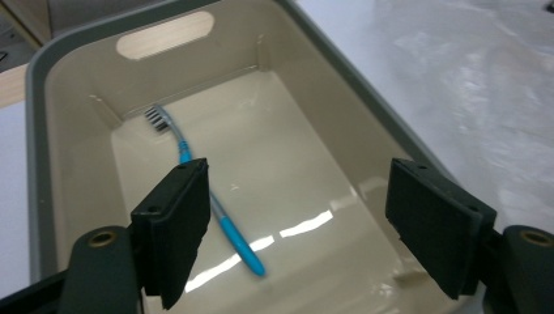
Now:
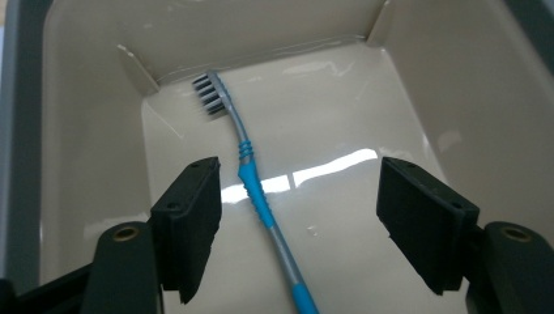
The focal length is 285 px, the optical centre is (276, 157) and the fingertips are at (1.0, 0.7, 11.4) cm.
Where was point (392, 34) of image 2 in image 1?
[273, 61]
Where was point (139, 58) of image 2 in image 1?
[105, 102]
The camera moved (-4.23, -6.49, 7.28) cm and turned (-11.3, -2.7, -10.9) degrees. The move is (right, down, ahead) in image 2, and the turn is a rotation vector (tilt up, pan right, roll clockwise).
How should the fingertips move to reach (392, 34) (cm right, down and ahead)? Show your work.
In image 1: (273, 61)
Lens distortion: small
Corrected for the turn = (273, 61) rotated by (11.3, 2.7, 10.9) degrees = (312, -4)
Disparity in x = 312 − 392 = -80 px
Pixels from centre = 312 − 276 = 36 px
Depth = (focal length × move right − pixels from centre × move ahead) / disparity = (285 × (-4.23) − 36 × 7.28) / (-80) = (-1205.55 − 262.08) / (-80) = -1467.63 / (-80) = 18.3 cm
Right of the camera = (x − centre x) × depth / focal length = (392 − 276) × 18.3 / 285 = 7.4 cm
Down from the camera = (y − centre y) × depth / focal length = (34 − 157) × 18.3 / 285 = -7.9 cm
From the fingertips = (right, down, depth) − fingertips = (7.4, -7.9, 18.3) − (1.0, 0.7, 11.4) = (6.4, -8.6, 6.9) cm
If I closed now, would that point be between the fingertips? no
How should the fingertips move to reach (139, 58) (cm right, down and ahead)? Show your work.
In image 1: (105, 102)
Lens distortion: small
Corrected for the turn = (105, 102) rotated by (11.3, 2.7, 10.9) degrees = (131, 11)
Disparity in y = 11 − 58 = -47 px
Pixels from centre = 11 − 157 = -146 px
Depth = (focal length × move down − pixels from centre × move ahead) / disparity = (285 × (-6.49) − (-146) × 7.28) / (-47) = (-1849.65 − (-1062.88)) / (-47) = -786.77 / (-47) = 16.7 cm
Right of the camera = (x − centre x) × depth / focal length = (139 − 276) × 16.7 / 285 = -8.0 cm
Down from the camera = (y − centre y) × depth / focal length = (58 − 157) × 16.7 / 285 = -5.8 cm
From the fingertips = (right, down, depth) − fingertips = (-8.0, -5.8, 16.7) − (1.0, 0.7, 11.4) = (-9.0, -6.5, 5.3) cm
If I closed now, would that point be between the fingertips? no
